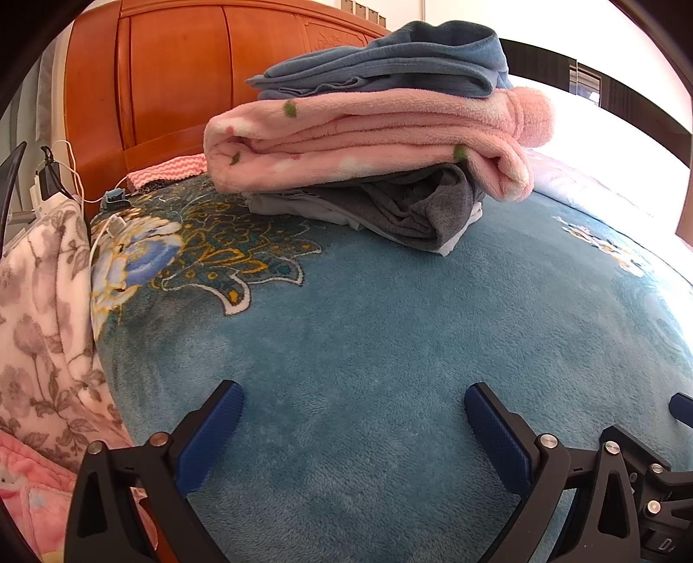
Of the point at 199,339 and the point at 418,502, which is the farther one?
the point at 199,339

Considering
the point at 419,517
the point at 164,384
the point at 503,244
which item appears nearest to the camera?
the point at 419,517

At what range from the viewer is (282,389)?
107 mm

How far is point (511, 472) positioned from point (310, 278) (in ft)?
0.49

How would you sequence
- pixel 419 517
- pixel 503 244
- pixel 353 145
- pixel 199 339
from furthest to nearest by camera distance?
pixel 503 244 > pixel 353 145 > pixel 199 339 > pixel 419 517

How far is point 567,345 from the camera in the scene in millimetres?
125

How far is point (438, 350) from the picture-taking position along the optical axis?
125 mm

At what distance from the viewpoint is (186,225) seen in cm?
23.8

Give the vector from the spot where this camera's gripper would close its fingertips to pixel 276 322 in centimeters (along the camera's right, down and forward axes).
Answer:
(-3.8, -2.5, 0.6)

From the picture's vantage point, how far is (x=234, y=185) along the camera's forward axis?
190mm

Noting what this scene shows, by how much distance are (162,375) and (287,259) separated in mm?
115

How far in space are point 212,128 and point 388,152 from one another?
15.4 centimetres

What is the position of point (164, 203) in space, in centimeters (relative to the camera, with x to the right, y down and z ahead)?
(-27.1, -14.7, 29.9)

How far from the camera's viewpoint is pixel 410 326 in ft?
0.45

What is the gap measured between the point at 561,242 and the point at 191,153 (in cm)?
74.5

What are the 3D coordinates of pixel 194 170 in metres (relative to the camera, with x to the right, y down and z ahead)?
(-0.328, -0.281, 0.437)

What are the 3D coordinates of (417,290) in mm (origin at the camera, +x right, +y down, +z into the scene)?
(41, -9, 161)

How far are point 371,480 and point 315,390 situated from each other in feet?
0.14

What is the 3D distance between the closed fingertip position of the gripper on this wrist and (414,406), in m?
0.04

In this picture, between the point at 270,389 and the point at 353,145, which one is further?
the point at 353,145

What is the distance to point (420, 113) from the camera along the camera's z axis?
0.13 m

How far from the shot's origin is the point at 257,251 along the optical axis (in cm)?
19.2

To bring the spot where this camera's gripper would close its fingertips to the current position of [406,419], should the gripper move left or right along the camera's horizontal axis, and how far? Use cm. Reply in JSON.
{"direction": "right", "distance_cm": 2.3}

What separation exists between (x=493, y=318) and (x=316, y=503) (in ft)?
0.44

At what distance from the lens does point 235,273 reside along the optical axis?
0.557 ft

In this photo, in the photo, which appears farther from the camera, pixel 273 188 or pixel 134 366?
pixel 273 188

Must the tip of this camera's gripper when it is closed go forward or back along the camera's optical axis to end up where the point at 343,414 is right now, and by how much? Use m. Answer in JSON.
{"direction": "back", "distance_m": 0.031}
